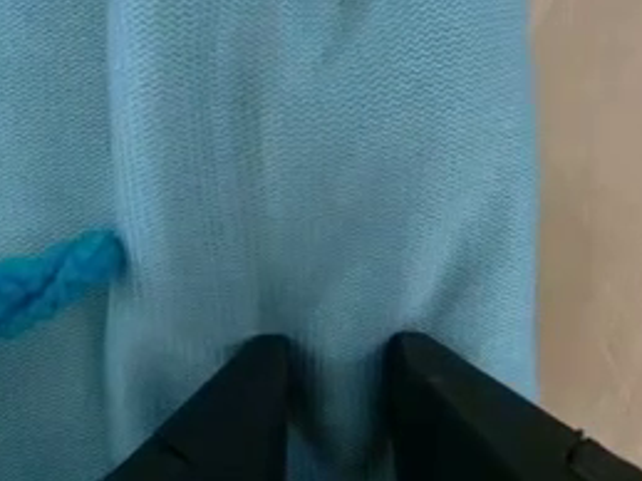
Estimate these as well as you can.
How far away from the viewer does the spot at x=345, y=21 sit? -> approximately 3.9 in
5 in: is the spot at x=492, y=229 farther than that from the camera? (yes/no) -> no
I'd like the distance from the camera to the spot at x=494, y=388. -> approximately 3.4 in
